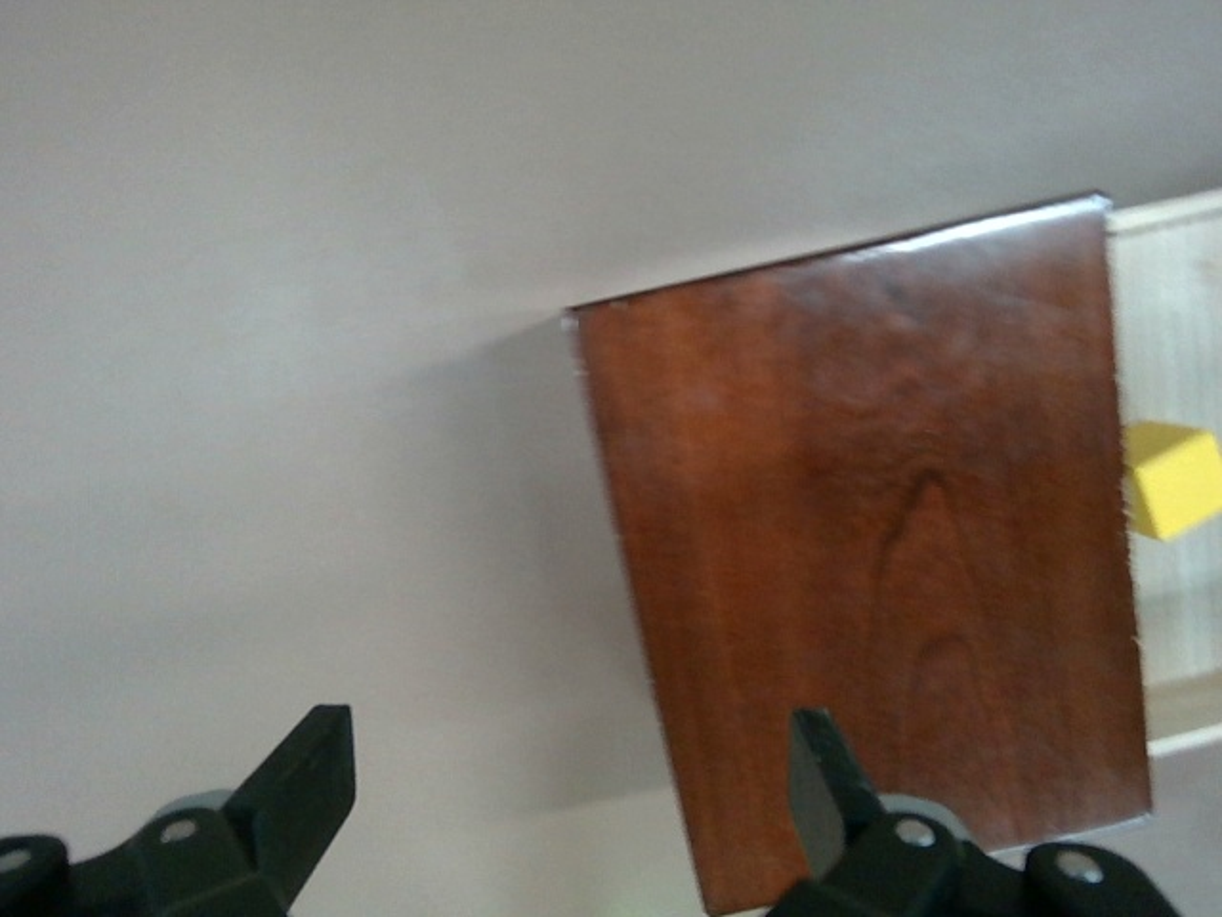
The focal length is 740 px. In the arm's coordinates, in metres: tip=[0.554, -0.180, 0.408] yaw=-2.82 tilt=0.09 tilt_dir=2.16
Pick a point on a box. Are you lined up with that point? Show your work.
Box: pixel (881, 575)
Where the gripper would land: (591, 455)
Offset right in the image ≈ 0.148 m
Offset up in the image ≈ -0.033 m
Image right, in the arm's axes = (cos(yaw), sin(yaw)) = (cos(-2.82), sin(-2.82)) = (-0.949, -0.316)
Image up, in the arm's axes = (-sin(yaw), cos(yaw)) = (0.316, -0.949)
Move = offset right · image right + offset up · image up = 0.148 · (-0.949, -0.316) + (-0.033) · (0.316, -0.949) = (-0.151, -0.015) m
Goal = tip + move = (0.554, -0.180) + (-0.151, -0.015) = (0.403, -0.195) m
Length of the move = √((-0.151)² + (-0.015)²) = 0.152 m
Lined up (within 0.02 m)? 0.152 ≥ 0.02, so no
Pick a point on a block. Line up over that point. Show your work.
Block: pixel (1167, 478)
Where the gripper would land: (591, 455)
Offset right in the image ≈ 0.340 m
Offset up in the image ≈ 0.003 m
Image right, in the arm's axes = (cos(yaw), sin(yaw)) = (cos(-2.82), sin(-2.82)) = (-0.949, -0.316)
Image up, in the arm's axes = (-sin(yaw), cos(yaw)) = (0.316, -0.949)
Move = offset right · image right + offset up · image up = 0.340 · (-0.949, -0.316) + 0.003 · (0.316, -0.949) = (-0.322, -0.110) m
Goal = tip + move = (0.554, -0.180) + (-0.322, -0.110) = (0.232, -0.290) m
Length of the move = √((-0.322)² + (-0.110)²) = 0.340 m
Lined up to begin with (within 0.02 m)? 0.340 ≥ 0.02, so no
